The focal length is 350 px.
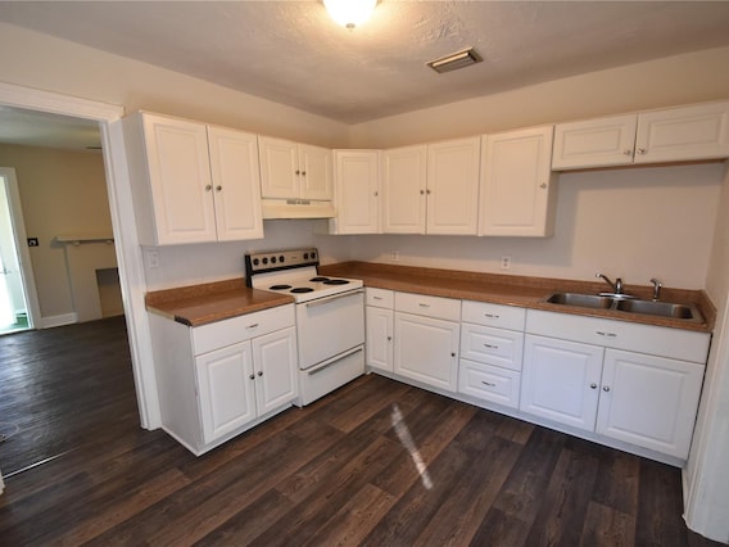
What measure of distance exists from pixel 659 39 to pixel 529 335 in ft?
6.10

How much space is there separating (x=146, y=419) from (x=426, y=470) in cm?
195

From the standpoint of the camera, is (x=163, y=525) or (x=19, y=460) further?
(x=19, y=460)

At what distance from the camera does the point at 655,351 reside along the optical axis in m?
1.88

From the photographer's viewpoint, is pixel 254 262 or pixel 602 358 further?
pixel 254 262

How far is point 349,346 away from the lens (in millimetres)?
3027

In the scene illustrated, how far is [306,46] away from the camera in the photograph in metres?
2.01

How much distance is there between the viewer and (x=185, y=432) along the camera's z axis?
7.54 ft

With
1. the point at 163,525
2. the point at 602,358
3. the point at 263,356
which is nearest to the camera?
the point at 163,525

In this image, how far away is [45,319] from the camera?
196 inches

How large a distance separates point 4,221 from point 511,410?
6.70 meters

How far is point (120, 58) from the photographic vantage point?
217 centimetres

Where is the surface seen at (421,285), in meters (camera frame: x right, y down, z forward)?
(0.48, 0.10, 2.87)

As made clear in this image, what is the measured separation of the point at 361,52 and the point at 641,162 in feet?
5.93

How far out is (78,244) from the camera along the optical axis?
5.17m

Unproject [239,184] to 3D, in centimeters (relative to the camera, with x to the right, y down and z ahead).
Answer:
(-87, -62, 246)

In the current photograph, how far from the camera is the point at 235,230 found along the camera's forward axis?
8.11ft

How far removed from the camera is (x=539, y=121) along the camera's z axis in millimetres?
2590

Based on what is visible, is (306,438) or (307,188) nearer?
(306,438)

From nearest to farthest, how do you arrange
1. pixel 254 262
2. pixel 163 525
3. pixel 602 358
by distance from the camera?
1. pixel 163 525
2. pixel 602 358
3. pixel 254 262

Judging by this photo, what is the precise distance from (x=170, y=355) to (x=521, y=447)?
2.33 metres

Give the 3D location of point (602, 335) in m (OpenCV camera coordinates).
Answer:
(1.44, 0.38, 2.03)

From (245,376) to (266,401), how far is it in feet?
0.90
